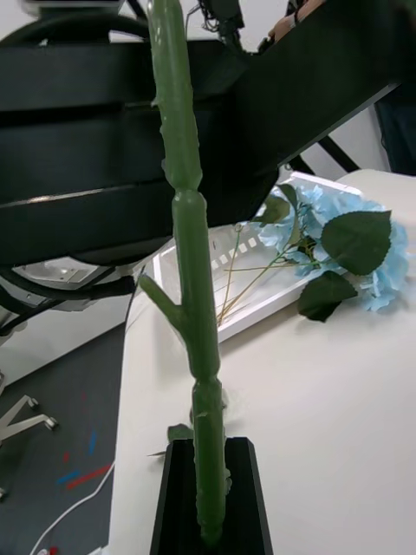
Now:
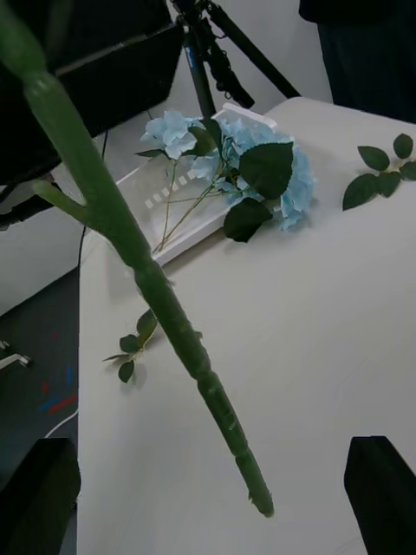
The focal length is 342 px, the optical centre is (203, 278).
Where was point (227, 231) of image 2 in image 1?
[301, 308]
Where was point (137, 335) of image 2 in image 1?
[189, 425]
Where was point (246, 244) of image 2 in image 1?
[323, 323]
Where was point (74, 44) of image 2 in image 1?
moved
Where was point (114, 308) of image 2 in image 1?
[162, 386]
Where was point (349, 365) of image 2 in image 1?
out of view
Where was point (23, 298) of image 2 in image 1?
[59, 355]
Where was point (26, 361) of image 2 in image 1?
[52, 423]
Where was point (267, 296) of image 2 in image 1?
[361, 394]
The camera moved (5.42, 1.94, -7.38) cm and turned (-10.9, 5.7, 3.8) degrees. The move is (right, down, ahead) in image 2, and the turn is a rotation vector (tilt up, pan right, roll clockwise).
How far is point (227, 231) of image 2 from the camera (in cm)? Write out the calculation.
Same point in image 1: (301, 308)
Lens distortion: small
With the camera's turn undone = (301, 308) rotated by (10.9, -5.7, -3.8) degrees = (265, 237)
Shift in x = 265 − 227 = 38 px
Pixels from centre = 265 − 203 = 62 px
Depth = (focal length × move right − pixels from centre × move ahead) ÷ shift = (342 × 5.42 − 62 × (-7.38)) ÷ 38 = (1853.64 − (-457.56)) ÷ 38 = 2311.2 ÷ 38 = 60.8 cm
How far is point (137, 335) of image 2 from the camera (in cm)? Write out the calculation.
Same point in image 1: (189, 425)
Lens distortion: small
With the camera's turn undone = (189, 425) rotated by (10.9, -5.7, -3.8) degrees = (164, 355)
Shift in x = 164 − 137 = 27 px
Pixels from centre = 164 − 203 = -39 px
Depth = (focal length × move right − pixels from centre × move ahead) ÷ shift = (342 × 5.42 − (-39) × (-7.38)) ÷ 27 = (1853.64 − 287.82) ÷ 27 = 1565.82 ÷ 27 = 58.0 cm
